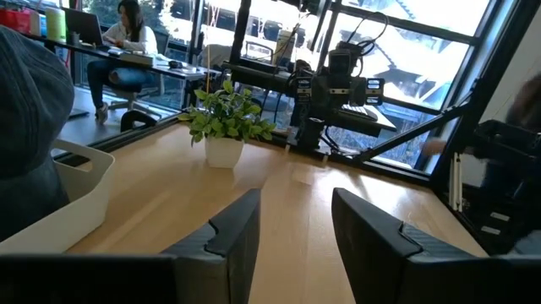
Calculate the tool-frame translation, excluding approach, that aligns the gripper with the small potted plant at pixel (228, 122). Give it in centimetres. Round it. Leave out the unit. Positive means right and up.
-9, -6

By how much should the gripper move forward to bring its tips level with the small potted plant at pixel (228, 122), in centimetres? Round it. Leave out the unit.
40

